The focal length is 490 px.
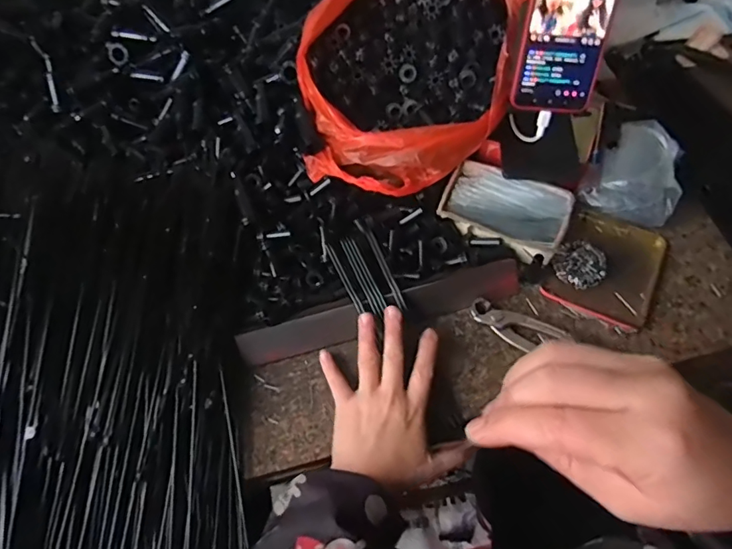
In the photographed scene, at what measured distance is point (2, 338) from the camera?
0.39 m

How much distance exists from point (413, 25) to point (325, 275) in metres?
0.29

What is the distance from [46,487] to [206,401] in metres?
0.13

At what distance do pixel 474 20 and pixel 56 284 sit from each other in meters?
0.49

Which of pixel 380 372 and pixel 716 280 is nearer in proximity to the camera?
pixel 380 372

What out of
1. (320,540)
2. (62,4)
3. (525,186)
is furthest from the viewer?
(62,4)

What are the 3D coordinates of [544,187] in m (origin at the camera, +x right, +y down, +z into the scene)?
(0.191, -0.093, 0.529)

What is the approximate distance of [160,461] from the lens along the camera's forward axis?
395 mm

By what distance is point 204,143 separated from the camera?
1.817 ft

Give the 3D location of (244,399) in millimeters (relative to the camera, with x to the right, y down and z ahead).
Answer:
(-114, 117, 454)

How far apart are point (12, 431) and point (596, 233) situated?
22.74 inches

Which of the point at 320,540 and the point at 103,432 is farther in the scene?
the point at 103,432

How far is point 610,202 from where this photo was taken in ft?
1.73

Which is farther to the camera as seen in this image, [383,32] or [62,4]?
[62,4]

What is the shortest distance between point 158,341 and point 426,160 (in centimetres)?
30.8

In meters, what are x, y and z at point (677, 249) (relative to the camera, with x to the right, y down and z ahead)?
(0.328, -0.026, 0.522)

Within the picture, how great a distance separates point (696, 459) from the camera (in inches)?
7.20

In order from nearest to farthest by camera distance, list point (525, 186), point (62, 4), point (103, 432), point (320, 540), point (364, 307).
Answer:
point (320, 540)
point (103, 432)
point (364, 307)
point (525, 186)
point (62, 4)

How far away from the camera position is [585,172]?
526 mm

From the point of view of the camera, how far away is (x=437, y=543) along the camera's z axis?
1.04m

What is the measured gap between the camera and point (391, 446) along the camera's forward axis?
404 mm

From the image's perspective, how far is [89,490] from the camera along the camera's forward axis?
377 millimetres

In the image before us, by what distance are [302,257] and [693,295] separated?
398 mm
